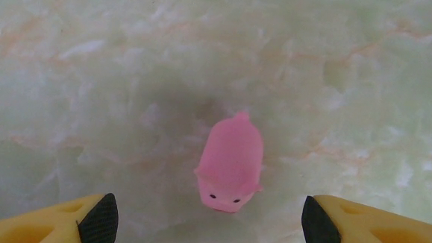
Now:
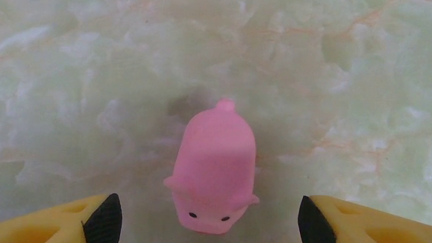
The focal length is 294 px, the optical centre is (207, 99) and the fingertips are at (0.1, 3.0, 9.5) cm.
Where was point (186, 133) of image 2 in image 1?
[210, 136]
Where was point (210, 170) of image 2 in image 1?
[227, 164]
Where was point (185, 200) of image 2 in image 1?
[207, 185]
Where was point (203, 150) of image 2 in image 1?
[224, 149]
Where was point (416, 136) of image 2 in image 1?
[393, 149]
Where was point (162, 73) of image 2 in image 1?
[193, 84]
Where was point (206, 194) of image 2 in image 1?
[224, 182]
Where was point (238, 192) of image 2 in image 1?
[247, 182]
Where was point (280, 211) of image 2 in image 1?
[278, 198]
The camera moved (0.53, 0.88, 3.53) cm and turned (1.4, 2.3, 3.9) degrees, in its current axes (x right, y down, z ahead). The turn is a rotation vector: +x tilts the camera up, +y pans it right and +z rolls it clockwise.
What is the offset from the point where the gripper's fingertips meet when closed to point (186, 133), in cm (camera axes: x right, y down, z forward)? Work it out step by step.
Same point in image 1: (210, 136)
Lens distortion: small
With the camera's turn undone = (210, 136) rotated by (-1.4, -2.3, -3.9) degrees = (201, 143)
Disparity in x = 201 - 186 = 15 px
Pixels from centre = 201 - 207 = -6 px
Depth = (focal length * move right - pixels from centre * move ahead) / disparity = (294 * 0.53 - (-6) * 3.53) / 15 = (155.82 - (-21.18)) / 15 = 177 / 15 = 11.8 cm
Right of the camera = (x - centre x) * depth / focal length = (186 - 207) * 11.8 / 294 = -0.8 cm
Down from the camera = (y - centre y) * depth / focal length = (133 - 99) * 11.8 / 294 = 1.4 cm
From the fingertips = (right, down, depth) - fingertips = (-0.8, 1.4, 11.8) - (0.1, 3.0, 9.5) = (-0.9, -1.6, 2.3) cm
Between the fingers? no
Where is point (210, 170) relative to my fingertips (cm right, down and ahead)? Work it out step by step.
Same point in image 1: (227, 164)
Lens distortion: small, but the parallax is too slight for a reliable depth
Depth ≈ 10.2 cm
Right of the camera = (x - centre x) * depth / focal length = (210 - 207) * 10.2 / 294 = 0.1 cm
Down from the camera = (y - centre y) * depth / focal length = (170 - 99) * 10.2 / 294 = 2.5 cm
From the fingertips = (right, down, depth) - fingertips = (0.1, 2.5, 10.2) - (0.1, 3.0, 9.5) = (0.0, -0.5, 0.7) cm
Between the fingers? maybe
